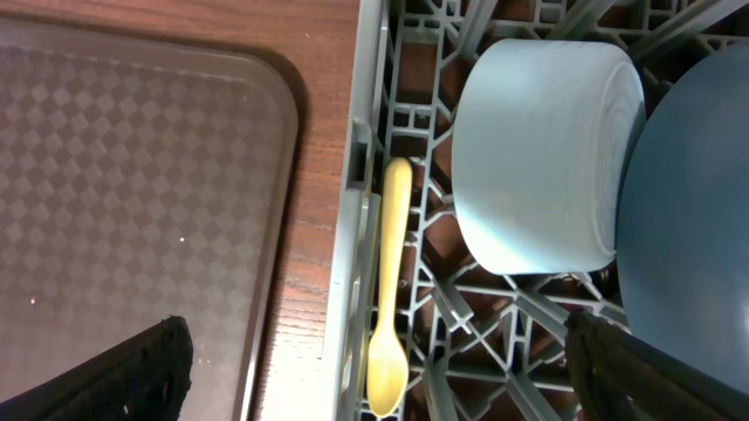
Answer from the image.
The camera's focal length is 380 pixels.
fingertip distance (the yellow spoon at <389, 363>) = 6.1 inches
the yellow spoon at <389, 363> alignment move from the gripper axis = 0.4 inches to the right / 4.5 inches down
